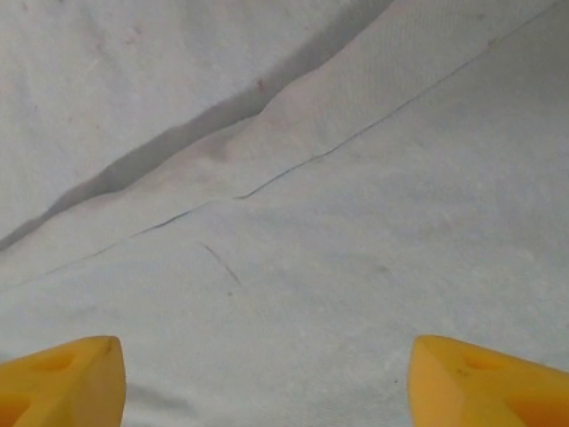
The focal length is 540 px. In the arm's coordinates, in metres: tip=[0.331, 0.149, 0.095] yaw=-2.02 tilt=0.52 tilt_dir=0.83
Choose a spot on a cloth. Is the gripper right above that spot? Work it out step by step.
Cloth: at (481, 176)
Going straight down, the gripper lands at: (394, 205)
Gap right in the image ≈ 0.023 m
Gap up in the image ≈ 0.013 m
Image right, in the arm's axes = (cos(yaw), sin(yaw)) = (cos(-2.02), sin(-2.02)) = (-0.434, -0.901)
Image up, in the arm's axes = (-sin(yaw), cos(yaw)) = (0.901, -0.434)
Move = gap right * image right + gap up * image up = 0.023 * (-0.434, -0.901) + 0.013 * (0.901, -0.434) = (0.002, -0.026) m
Target = tip + move = (0.331, 0.149) + (0.002, -0.026) = (0.333, 0.123) m
Distance to move = sqrt(0.002^2 + (-0.026)^2) = 0.026 m
Lined up (within 0.02 m)? 0.026 >= 0.02, so no
